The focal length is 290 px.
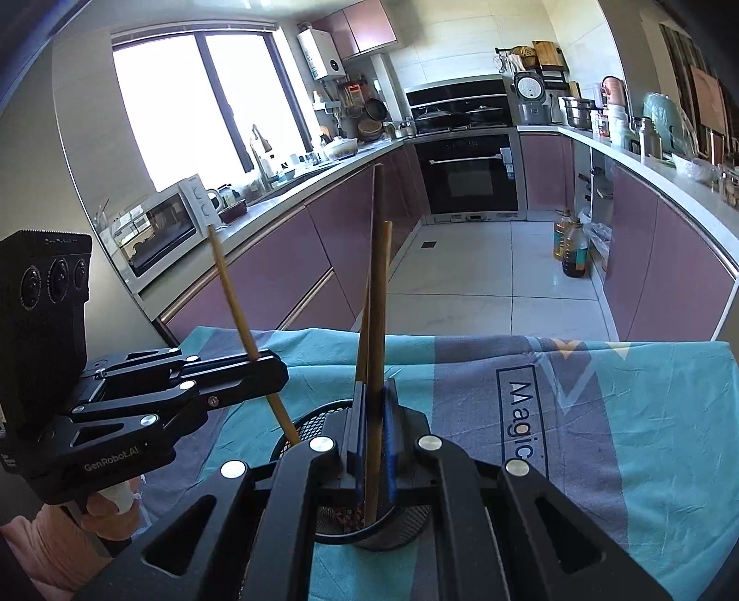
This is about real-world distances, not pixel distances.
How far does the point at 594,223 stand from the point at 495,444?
1674 mm

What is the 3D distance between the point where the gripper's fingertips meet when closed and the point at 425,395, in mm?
155

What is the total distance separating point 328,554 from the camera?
172 mm

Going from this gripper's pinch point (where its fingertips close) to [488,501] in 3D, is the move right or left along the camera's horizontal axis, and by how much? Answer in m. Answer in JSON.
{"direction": "right", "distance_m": 0.032}

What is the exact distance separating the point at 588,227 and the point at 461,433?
5.440 feet

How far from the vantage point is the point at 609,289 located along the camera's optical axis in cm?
103.0

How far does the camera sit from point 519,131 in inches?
62.30

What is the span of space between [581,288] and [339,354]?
5.426ft

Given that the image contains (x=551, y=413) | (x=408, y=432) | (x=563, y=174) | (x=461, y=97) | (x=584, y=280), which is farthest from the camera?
(x=461, y=97)

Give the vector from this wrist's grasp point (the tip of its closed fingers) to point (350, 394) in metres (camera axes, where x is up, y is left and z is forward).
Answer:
(-0.043, 0.024, 0.168)

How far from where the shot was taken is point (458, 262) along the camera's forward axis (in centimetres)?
188.9

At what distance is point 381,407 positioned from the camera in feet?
0.361

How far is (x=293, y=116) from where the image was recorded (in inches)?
75.71

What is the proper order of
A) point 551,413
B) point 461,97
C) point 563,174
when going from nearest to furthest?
point 551,413 < point 563,174 < point 461,97

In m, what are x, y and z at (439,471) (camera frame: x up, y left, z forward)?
(-0.040, -0.018, 0.067)

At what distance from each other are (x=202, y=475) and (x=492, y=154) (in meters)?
2.462

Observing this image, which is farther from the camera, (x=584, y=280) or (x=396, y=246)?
(x=396, y=246)

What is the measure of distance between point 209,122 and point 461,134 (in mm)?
1846

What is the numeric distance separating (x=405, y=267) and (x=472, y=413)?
185.9 centimetres

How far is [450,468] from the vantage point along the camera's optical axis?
0.067 metres

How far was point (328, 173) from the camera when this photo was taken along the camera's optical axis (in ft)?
4.180

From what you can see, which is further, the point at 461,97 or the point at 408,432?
the point at 461,97

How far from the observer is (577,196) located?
1466 mm

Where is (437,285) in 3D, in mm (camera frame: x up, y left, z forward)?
(223, -419, 1761)

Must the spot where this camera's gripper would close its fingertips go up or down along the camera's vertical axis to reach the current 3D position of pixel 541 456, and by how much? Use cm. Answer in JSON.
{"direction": "down", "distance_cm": 7.9}

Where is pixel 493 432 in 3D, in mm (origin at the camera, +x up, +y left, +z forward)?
(-100, -109, 222)

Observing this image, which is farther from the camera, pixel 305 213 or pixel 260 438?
pixel 305 213
